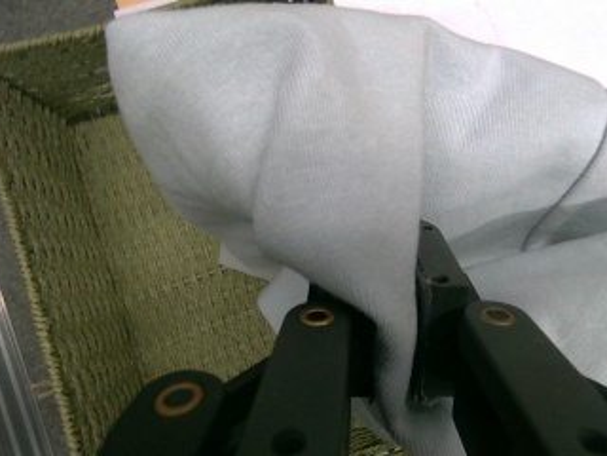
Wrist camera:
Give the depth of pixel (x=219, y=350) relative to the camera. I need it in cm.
39.5 cm

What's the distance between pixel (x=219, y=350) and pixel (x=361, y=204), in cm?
34.8 cm

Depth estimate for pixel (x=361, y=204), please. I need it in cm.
8.0 cm

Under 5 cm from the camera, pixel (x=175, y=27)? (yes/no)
no

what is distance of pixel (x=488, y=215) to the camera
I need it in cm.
13.4 cm

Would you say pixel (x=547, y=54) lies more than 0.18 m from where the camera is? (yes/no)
yes

